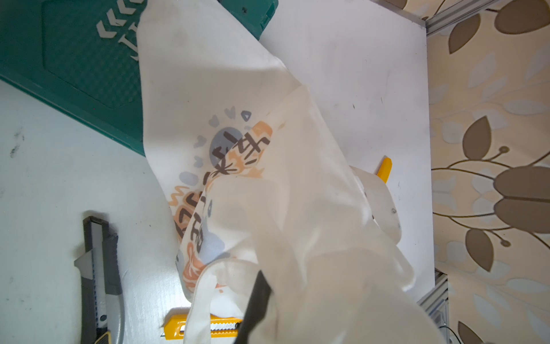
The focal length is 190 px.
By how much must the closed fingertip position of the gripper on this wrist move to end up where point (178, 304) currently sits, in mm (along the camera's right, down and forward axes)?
(-118, 103, 141)

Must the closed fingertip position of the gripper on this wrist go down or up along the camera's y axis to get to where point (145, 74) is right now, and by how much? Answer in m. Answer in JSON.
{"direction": "up", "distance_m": 0.130}

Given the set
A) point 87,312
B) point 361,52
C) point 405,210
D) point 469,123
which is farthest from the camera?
point 469,123

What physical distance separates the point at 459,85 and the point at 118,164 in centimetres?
80.5

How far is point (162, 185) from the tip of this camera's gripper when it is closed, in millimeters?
156

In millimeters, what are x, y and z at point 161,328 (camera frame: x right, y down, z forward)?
(-135, 175, 228)

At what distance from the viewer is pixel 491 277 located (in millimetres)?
529

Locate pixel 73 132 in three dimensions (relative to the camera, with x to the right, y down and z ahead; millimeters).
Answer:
(-199, -36, 189)

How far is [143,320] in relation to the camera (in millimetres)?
219

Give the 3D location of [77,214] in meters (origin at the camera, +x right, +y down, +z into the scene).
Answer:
(-0.197, 0.041, 0.191)

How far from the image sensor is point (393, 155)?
0.46 m

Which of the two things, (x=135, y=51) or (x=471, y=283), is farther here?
(x=471, y=283)

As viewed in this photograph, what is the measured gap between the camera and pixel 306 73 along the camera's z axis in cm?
32.9

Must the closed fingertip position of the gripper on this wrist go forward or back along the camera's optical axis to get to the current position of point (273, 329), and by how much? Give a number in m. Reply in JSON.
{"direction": "back", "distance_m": 0.033}

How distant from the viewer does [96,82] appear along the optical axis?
0.16 meters

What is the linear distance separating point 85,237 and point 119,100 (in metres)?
0.13

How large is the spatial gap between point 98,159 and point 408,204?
614mm

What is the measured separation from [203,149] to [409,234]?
21.43 inches

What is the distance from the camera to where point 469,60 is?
52.2 cm

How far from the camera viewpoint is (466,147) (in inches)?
21.50

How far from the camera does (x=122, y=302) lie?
20.1 centimetres

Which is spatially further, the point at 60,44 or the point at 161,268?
the point at 161,268

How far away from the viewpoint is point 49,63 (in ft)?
0.47

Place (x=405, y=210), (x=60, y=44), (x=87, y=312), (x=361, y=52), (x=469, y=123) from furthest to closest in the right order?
1. (x=469, y=123)
2. (x=405, y=210)
3. (x=361, y=52)
4. (x=87, y=312)
5. (x=60, y=44)

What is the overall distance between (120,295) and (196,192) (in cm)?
12.7

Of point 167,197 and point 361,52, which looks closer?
point 167,197

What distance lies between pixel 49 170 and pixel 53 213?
39 mm
